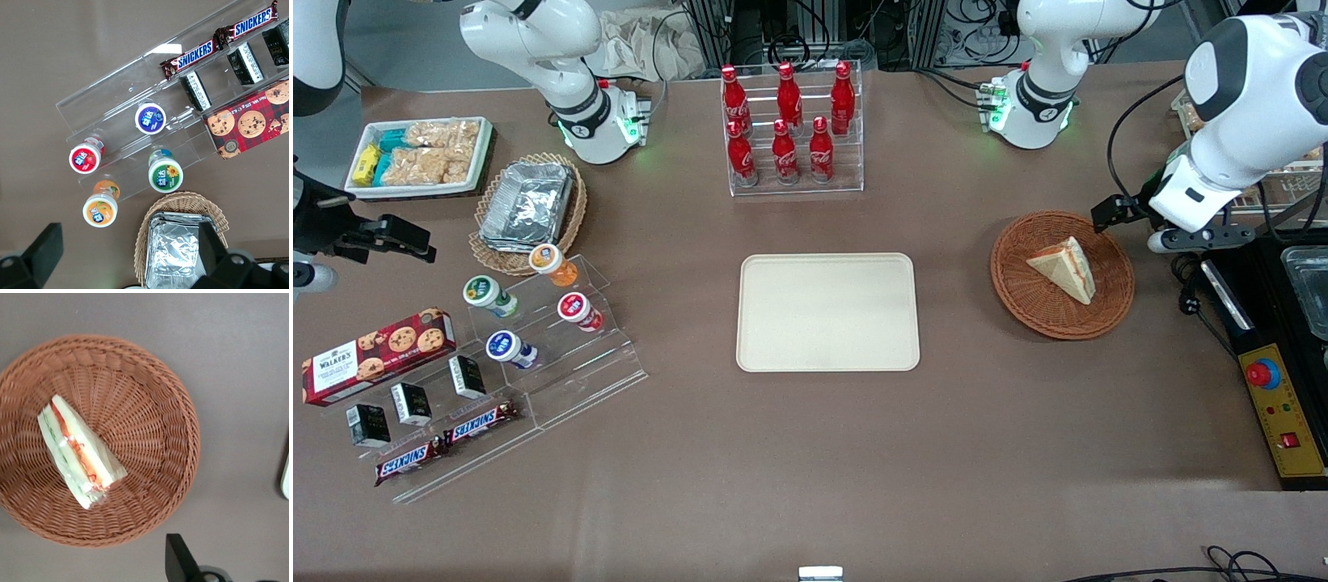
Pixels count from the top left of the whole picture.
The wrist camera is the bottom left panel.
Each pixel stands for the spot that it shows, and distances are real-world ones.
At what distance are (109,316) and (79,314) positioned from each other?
4.0 centimetres

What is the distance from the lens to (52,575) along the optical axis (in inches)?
19.32

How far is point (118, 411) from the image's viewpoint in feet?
1.346

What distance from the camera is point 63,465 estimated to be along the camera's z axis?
34.4 centimetres

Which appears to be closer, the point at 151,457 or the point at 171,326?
the point at 171,326

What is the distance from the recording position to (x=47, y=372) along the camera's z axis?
38.4cm

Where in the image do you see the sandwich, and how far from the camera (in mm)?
(79, 452), 342 mm

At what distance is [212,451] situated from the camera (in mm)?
464

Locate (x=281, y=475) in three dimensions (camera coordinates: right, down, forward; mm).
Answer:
(216, 60, 489)

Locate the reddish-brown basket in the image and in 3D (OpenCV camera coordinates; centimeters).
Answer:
(16, 384), at (-16.3, -6.8, 36.4)

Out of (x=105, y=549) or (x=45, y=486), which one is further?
(x=105, y=549)

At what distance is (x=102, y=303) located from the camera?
0.388 metres

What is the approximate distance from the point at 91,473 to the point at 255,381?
0.274m

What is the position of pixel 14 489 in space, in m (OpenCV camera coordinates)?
(-0.185, 0.074, 0.405)

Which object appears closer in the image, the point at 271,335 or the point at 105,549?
the point at 271,335

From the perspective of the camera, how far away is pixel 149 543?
495mm

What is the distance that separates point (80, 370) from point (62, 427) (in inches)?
3.45

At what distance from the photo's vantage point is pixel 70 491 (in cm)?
43.9

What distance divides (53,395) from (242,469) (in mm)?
308
